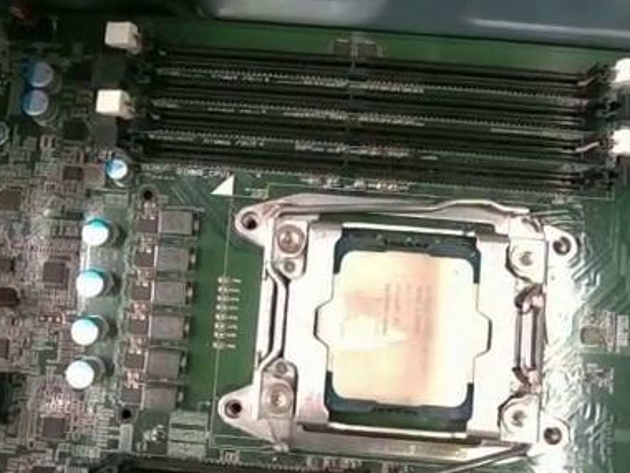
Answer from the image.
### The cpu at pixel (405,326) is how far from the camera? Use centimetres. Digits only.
18.9

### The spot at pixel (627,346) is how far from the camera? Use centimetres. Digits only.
19.8

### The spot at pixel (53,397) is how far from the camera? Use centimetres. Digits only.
19.3

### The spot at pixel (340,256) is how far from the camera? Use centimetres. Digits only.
19.4

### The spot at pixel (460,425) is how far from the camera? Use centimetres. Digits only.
19.0

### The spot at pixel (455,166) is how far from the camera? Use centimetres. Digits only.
20.0

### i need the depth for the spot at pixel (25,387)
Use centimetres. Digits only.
19.3

